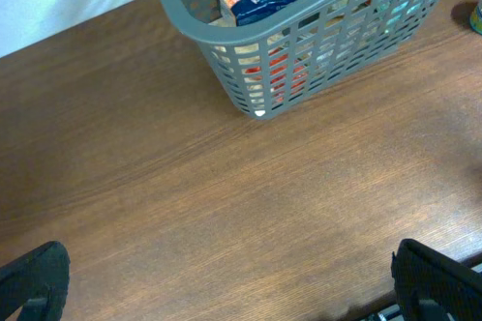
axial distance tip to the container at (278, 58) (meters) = 0.319
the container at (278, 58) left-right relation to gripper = right
